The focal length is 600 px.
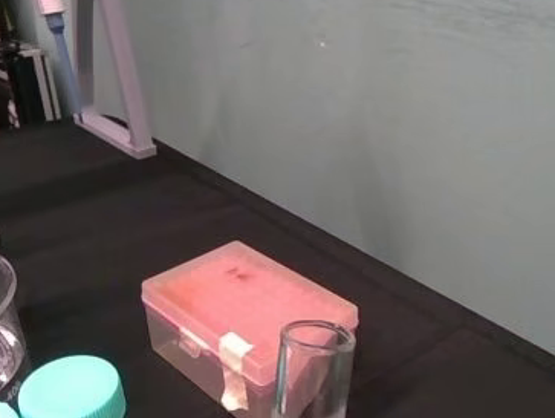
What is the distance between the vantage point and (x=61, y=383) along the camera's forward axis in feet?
0.679

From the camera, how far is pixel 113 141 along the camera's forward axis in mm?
745

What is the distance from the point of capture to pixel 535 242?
0.703 meters

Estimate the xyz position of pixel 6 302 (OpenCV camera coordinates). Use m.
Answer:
(-0.116, 0.040, 0.257)

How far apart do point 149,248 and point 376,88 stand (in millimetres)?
436

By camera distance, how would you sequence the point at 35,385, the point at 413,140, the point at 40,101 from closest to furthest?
the point at 35,385 < the point at 413,140 < the point at 40,101

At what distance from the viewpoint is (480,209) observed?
0.751 meters

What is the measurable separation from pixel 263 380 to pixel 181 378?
0.090 meters

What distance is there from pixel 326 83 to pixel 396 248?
0.265 meters

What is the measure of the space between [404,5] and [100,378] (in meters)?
0.665

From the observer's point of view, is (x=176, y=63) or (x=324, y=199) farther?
(x=176, y=63)

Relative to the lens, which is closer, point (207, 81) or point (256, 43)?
point (256, 43)

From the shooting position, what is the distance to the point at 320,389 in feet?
0.447

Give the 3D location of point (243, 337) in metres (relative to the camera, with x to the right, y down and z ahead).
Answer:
(-0.019, 0.073, 0.337)

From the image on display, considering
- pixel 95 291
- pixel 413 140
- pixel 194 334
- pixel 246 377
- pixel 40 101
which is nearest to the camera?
pixel 246 377

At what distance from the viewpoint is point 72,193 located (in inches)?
24.95

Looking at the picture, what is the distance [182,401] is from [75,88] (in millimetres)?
481

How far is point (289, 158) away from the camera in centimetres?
102.3

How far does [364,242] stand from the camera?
3.090 feet

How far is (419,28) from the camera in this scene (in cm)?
74.7

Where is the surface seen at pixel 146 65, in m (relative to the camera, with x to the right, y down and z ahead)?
(-0.278, -0.303, 1.312)

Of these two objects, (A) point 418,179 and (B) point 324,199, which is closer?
(A) point 418,179

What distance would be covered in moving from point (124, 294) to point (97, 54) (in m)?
1.192
